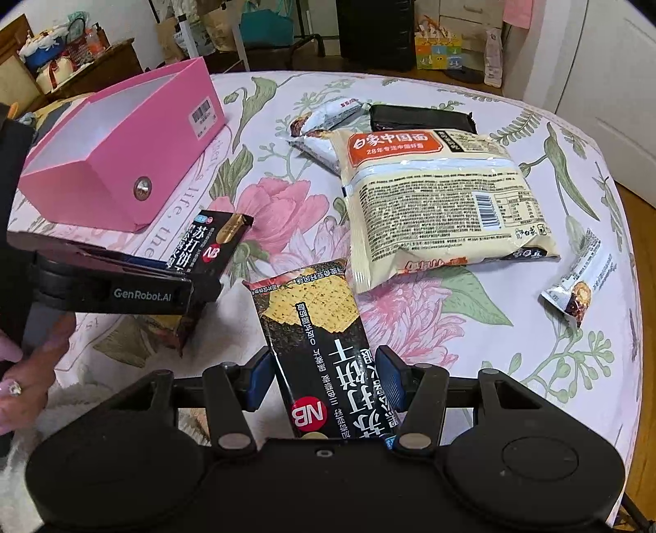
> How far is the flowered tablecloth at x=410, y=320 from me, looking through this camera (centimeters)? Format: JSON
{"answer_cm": 20.4}
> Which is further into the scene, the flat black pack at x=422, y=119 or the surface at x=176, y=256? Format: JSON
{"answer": "flat black pack at x=422, y=119"}
